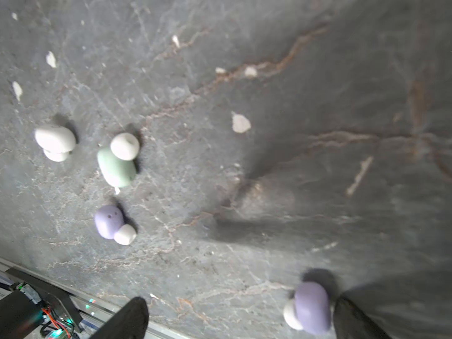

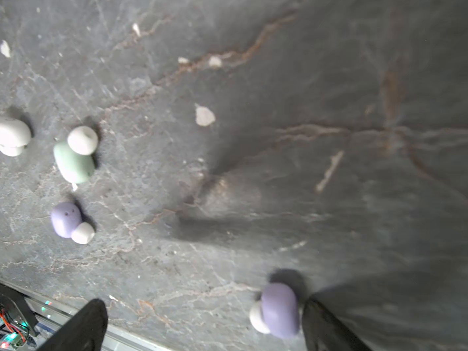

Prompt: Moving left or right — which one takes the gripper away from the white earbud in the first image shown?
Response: Right

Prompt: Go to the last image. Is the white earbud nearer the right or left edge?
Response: Left

